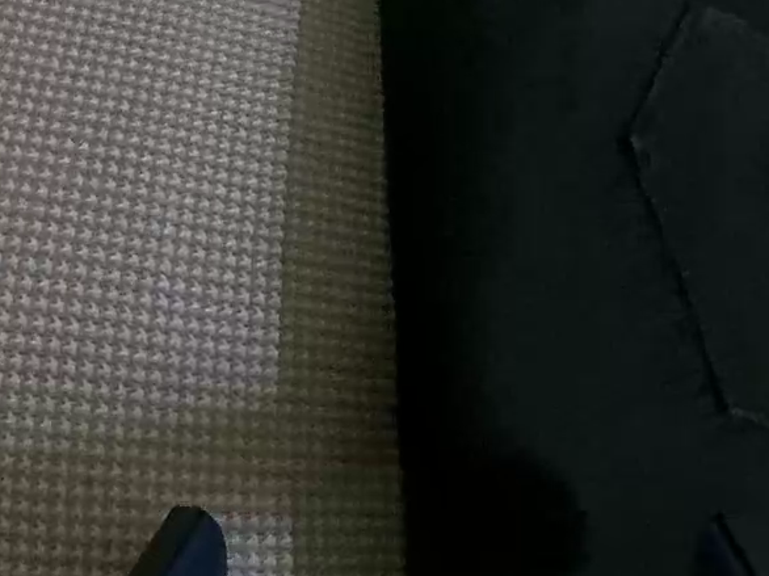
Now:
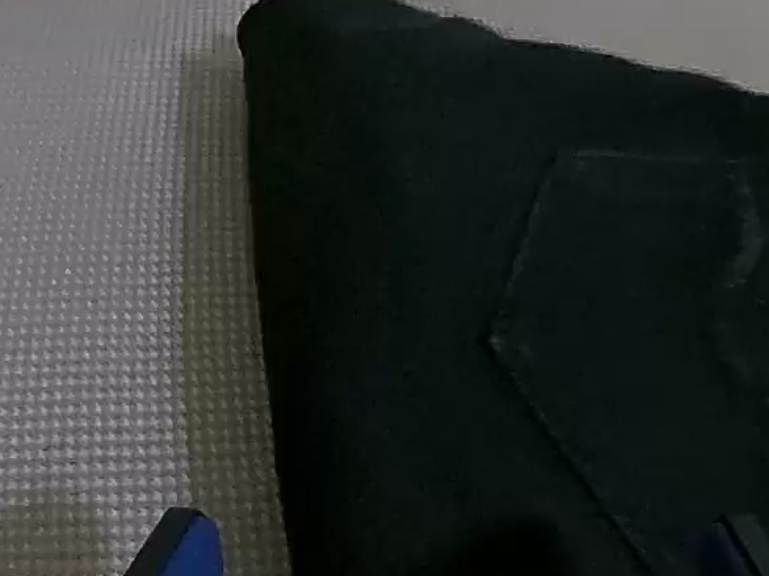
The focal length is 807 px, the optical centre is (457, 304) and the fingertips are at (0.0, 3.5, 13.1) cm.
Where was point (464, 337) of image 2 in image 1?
[607, 127]
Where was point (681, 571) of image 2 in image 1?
[728, 397]
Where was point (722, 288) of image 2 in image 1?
out of view
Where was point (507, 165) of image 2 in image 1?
out of view
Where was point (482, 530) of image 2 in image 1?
[587, 301]
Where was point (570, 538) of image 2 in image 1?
[661, 333]
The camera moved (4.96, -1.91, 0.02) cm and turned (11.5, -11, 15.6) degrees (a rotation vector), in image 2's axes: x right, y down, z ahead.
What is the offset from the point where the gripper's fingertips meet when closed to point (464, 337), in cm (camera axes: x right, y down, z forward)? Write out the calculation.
Same point in image 1: (607, 127)
Lens distortion: small
With the camera's turn undone = (607, 127) rotated by (-11.5, 11, -15.6) degrees = (733, 230)
Disparity in x = 733 - 464 = 269 px
Pixels from centre = 733 - 457 = 276 px
Depth = (focal length * move right - pixels from centre * move ahead) / disparity = (807 * 4.96 - 276 * 0.02) / 269 = (4002.72 - 5.52) / 269 = 3997.2 / 269 = 14.9 cm
Right of the camera = (x - centre x) * depth / focal length = (464 - 457) * 14.9 / 807 = 0.1 cm
Down from the camera = (y - centre y) * depth / focal length = (337 - 304) * 14.9 / 807 = 0.6 cm
From the fingertips = (right, down, depth) - fingertips = (0.1, 0.6, 14.9) - (0.0, 3.5, 13.1) = (0.1, -2.9, 1.8) cm
Would closing now pinch that exact spot? no
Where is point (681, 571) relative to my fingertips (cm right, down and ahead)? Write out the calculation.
Same point in image 1: (728, 397)
Lens distortion: large, but it has little effect on this depth
With the camera's turn undone = (728, 397) rotated by (-11.5, 11, -15.6) degrees = (969, 471)
Disparity in x = 969 - 681 = 288 px
Pixels from centre = 969 - 457 = 512 px
Depth = (focal length * move right - pixels from centre * move ahead) / disparity = (807 * 4.96 - 512 * 0.02) / 288 = (4002.72 - 10.24) / 288 = 3992.48 / 288 = 13.9 cm
Right of the camera: about 4.1 cm
Down from the camera: about 4.9 cm
From the fingertips = (right, down, depth) - fingertips = (4.1, 4.9, 13.9) - (0.0, 3.5, 13.1) = (4.1, 1.4, 0.8) cm
Would closing now pinch that exact spot? maybe
